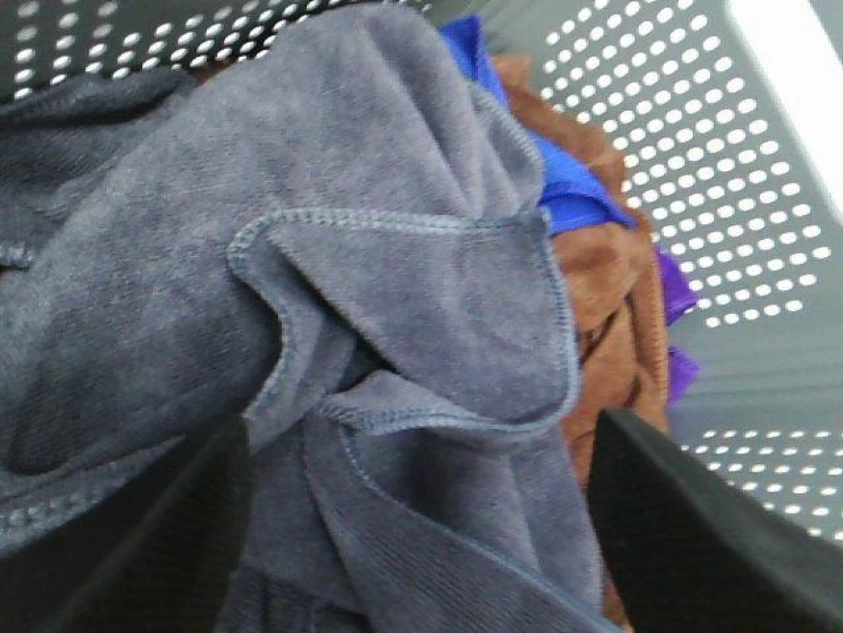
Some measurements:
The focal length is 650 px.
Aligning the claw with the blue cloth located at <577, 203> in the gripper's frame takes 6.3 cm right and 1.4 cm up.
Aligning the claw with the grey perforated basket located at <665, 73> in the gripper's frame takes 11.1 cm right and 5.8 cm up.
Aligning the claw with the dark grey soft towel located at <318, 251> in the gripper's frame takes 2.5 cm left and 2.2 cm up.
The fingertips would come level with the grey perforated basket located at <665, 73> after a forward move of 19.8 cm.
